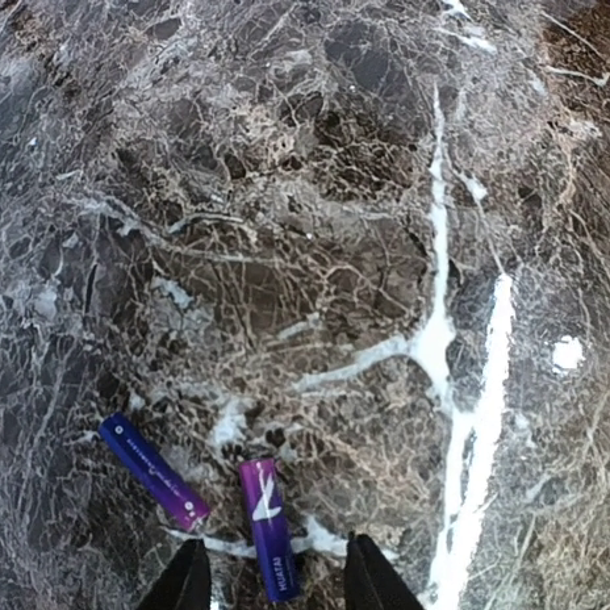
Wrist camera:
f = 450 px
* **the purple battery seen at [259, 480] from gripper fingertips (millimeters):** 30
